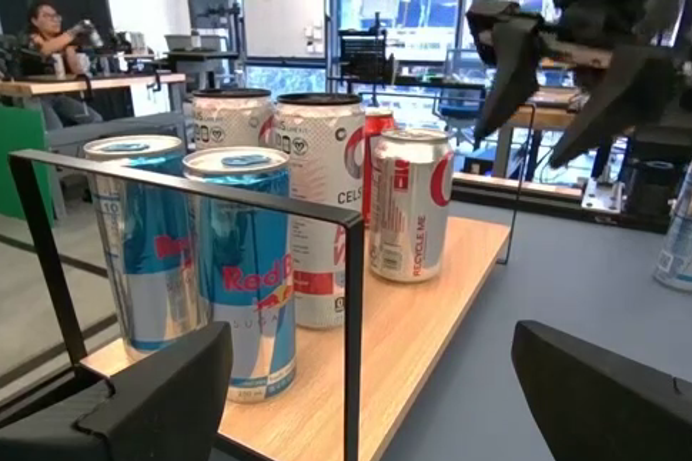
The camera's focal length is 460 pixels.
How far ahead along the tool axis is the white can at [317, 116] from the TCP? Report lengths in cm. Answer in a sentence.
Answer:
The axial distance from the jaws to the white can at [317, 116] is 18.2 centimeters.
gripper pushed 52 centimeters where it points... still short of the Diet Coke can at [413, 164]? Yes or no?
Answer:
No
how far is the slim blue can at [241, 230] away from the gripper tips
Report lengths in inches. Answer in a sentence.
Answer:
The Euclidean distance from the gripper fingertips to the slim blue can at [241, 230] is 4.9 inches.
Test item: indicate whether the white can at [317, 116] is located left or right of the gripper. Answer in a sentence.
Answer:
The side of the gripper that the white can at [317, 116] is on is the left.
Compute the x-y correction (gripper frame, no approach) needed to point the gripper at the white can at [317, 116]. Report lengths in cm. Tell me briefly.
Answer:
The gripper should go 1.8 centimeters left and 4.4 centimeters up.
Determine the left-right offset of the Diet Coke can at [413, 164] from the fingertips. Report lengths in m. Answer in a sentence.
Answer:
The side offset from the fingertips to the Diet Coke can at [413, 164] works out to 0.052 meters right.
